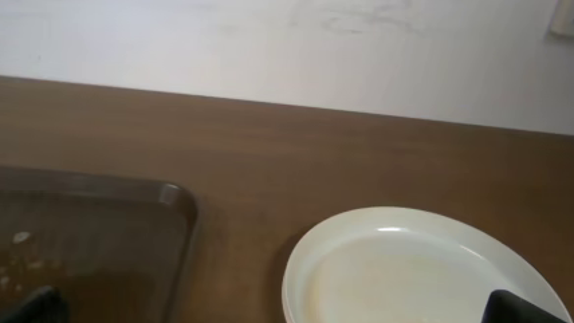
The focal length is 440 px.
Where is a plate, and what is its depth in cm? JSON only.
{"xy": [397, 271], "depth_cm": 33.2}
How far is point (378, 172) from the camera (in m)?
0.486
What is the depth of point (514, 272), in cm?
32.5
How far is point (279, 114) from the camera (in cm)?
59.8
